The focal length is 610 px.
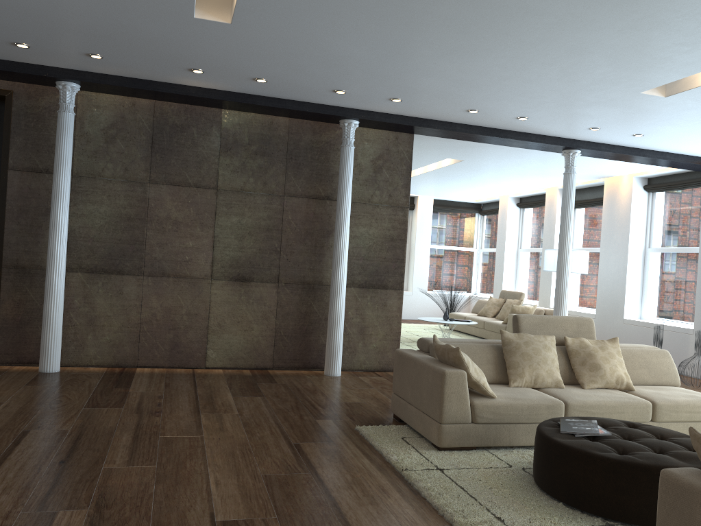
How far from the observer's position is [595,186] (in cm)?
1123

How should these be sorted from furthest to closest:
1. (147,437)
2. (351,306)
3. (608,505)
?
(351,306)
(147,437)
(608,505)

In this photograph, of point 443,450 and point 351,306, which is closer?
point 443,450

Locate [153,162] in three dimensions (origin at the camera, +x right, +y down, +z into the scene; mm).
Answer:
(-2136, -1090, 6581)

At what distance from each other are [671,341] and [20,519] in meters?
8.74

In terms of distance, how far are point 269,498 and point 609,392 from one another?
9.81 ft

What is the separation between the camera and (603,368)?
16.4 ft

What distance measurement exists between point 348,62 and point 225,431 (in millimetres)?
3164

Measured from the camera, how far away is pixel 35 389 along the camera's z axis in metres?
5.31

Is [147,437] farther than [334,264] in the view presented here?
No

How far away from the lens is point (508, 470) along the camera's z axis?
3921 mm

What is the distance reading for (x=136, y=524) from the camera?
286cm

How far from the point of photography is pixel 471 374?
4.33m

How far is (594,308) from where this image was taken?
36.5ft

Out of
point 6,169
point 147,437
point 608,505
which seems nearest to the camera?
point 608,505

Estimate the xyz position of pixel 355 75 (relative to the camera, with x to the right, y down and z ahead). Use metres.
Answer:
(0.05, -1.71, 5.53)

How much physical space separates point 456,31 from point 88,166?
13.5ft

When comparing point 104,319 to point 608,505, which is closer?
point 608,505

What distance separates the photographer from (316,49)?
492 cm

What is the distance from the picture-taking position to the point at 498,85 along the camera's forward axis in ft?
18.2

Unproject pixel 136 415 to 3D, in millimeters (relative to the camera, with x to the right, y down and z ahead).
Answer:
(-1660, 1182, 4720)

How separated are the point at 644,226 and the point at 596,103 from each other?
485cm

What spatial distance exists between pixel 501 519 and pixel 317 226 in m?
4.47
